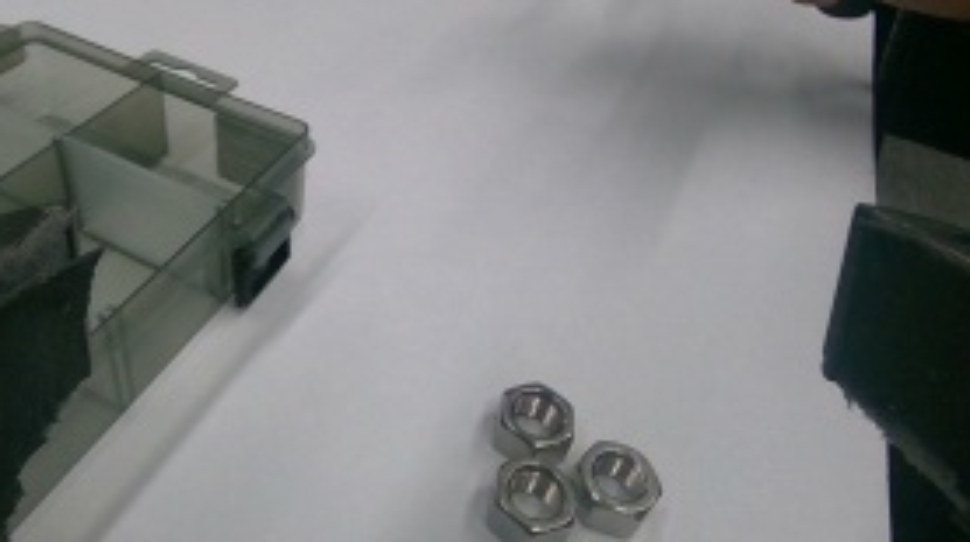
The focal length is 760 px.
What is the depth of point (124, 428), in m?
0.211
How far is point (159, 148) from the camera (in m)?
0.290
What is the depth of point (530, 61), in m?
0.401
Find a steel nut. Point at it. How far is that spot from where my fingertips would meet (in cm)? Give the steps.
Where the fingertips would meet: pixel (453, 229), depth ≈ 11.4 cm
Steel nut: pixel (534, 414), depth ≈ 22.4 cm
Ahead = object depth − fingertip depth = 22.4 − 11.4 = 11.0 cm
Right of the fingertips ≈ 3.3 cm
Down from the fingertips ≈ 6.2 cm
Total distance = √(ahead² + right² + down²) = √(11.0² + 3.3² + 6.2²) = 13.1 cm
